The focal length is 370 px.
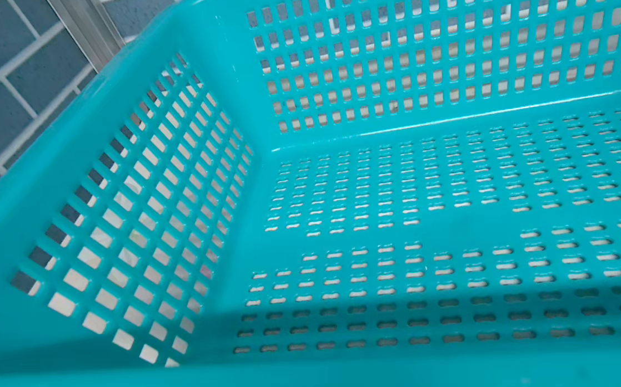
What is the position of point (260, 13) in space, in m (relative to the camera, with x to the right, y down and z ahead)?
(-0.031, -0.108, 0.269)

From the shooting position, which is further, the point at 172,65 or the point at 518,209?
the point at 172,65

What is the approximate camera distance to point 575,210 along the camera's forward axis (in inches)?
7.42

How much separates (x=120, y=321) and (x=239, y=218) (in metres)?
0.109

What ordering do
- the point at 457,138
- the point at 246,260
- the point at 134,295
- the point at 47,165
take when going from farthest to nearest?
1. the point at 457,138
2. the point at 246,260
3. the point at 134,295
4. the point at 47,165

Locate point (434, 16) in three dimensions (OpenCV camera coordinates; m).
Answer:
(0.079, -0.102, 0.246)

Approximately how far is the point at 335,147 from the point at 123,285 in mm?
172

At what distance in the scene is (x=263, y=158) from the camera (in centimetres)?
30.9

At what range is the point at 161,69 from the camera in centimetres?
23.9

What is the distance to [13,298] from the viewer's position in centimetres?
13.2

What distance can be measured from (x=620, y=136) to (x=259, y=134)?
0.805ft

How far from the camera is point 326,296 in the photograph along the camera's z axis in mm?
200

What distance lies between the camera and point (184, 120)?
9.52 inches

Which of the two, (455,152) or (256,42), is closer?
(455,152)

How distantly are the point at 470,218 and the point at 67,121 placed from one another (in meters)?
0.204

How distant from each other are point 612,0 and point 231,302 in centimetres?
27.9

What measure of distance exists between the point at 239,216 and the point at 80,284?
0.363ft

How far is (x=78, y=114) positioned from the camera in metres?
0.185

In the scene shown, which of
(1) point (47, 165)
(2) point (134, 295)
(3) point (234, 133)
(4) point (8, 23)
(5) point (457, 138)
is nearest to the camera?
(1) point (47, 165)

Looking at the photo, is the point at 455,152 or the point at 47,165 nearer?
the point at 47,165

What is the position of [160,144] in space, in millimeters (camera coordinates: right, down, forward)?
(-86, -24, 232)

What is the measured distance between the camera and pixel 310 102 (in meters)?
0.291

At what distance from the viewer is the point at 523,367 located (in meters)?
0.050
